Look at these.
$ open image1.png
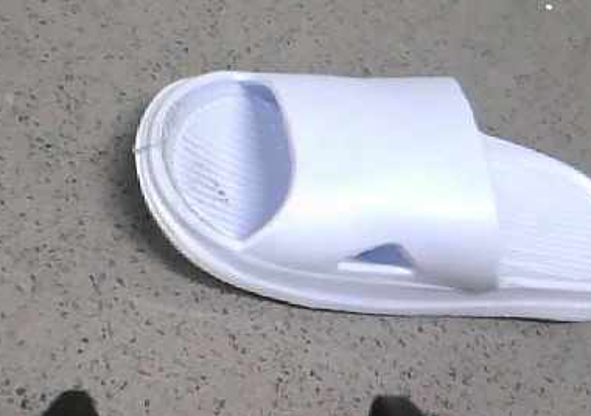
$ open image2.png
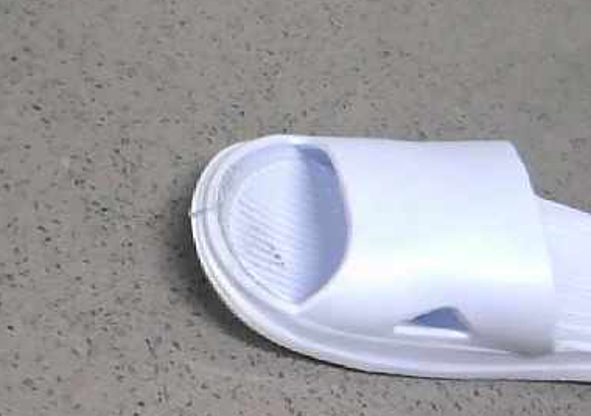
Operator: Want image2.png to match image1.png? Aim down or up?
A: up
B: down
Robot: B
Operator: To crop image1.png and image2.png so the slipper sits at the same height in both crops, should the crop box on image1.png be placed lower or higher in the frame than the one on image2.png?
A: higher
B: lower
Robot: A
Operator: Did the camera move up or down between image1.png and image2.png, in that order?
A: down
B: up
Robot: B
